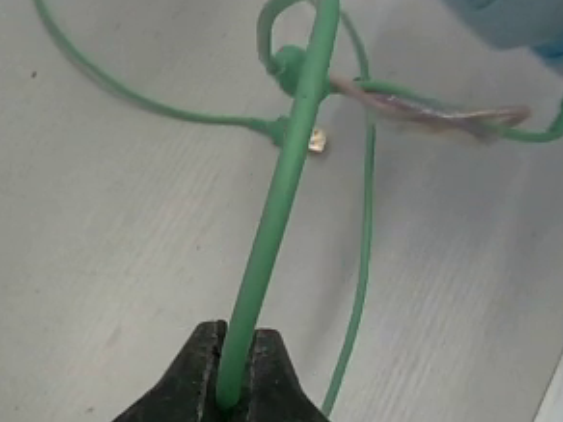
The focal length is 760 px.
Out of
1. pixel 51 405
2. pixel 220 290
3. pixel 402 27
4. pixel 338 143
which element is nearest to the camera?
pixel 51 405

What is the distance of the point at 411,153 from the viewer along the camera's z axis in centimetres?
42.8

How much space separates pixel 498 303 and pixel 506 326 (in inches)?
0.51

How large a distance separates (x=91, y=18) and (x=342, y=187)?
16.6 cm

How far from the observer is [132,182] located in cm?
39.6

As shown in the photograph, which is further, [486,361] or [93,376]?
[486,361]

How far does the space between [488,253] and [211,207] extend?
15.4cm

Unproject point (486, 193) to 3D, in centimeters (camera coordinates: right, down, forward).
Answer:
(11.5, -0.9, 42.8)

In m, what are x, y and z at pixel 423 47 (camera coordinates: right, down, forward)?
(0.083, -0.095, 0.450)

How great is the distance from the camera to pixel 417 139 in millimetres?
431

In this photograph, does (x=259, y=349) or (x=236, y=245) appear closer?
(x=259, y=349)

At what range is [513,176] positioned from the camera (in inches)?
17.09

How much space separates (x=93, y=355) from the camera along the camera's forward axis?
0.365 metres

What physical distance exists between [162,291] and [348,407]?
11.0 cm

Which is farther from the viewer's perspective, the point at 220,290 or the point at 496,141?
the point at 496,141

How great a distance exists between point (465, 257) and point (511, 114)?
8.7 centimetres

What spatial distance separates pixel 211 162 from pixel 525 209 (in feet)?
0.584

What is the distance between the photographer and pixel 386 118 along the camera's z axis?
1.415 ft

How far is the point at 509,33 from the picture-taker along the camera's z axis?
9.70 inches

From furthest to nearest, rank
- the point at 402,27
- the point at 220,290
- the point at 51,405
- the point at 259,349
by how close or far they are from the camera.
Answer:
the point at 402,27
the point at 220,290
the point at 51,405
the point at 259,349

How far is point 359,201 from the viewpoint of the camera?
1.357 feet

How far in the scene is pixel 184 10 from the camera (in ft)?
1.418

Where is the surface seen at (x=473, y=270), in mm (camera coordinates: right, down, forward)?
(104, 33, 412)
